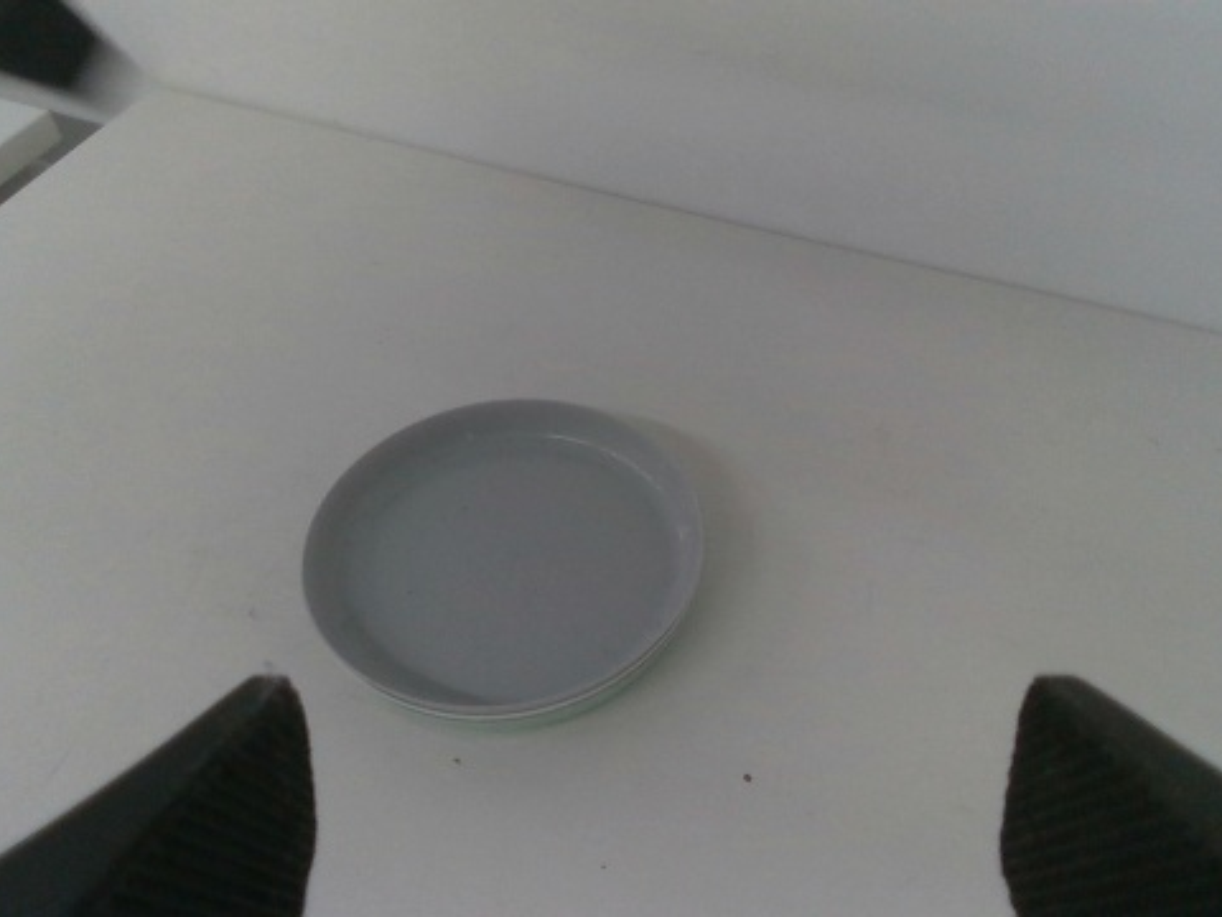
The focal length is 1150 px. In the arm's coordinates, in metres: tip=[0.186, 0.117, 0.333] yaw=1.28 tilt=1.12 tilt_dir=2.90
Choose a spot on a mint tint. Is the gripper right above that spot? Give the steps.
Mint tint: pixel (546, 719)
Where the gripper would land: below the picture
Gap right in the picture ~ -0.060 m
Gap up in the picture ~ 0.202 m
Picture right, in the arm's axes = (cos(yaw), sin(yaw)) = (cos(1.28), sin(1.28)) = (0.287, 0.958)
Picture up, in the arm's axes = (-sin(yaw), cos(yaw)) = (-0.958, 0.287)
Move = gap right * picture right + gap up * picture up = -0.060 * (0.287, 0.958) + 0.202 * (-0.958, 0.287) = (-0.211, 0.000) m
Target = tip + move = (0.186, 0.117) + (-0.211, 0.000) = (-0.025, 0.117) m
Length of the move = sqrt((-0.211)**2 + 0.000**2) = 0.211 m
Lined up (within 0.02 m)? 0.211 >= 0.02, so no
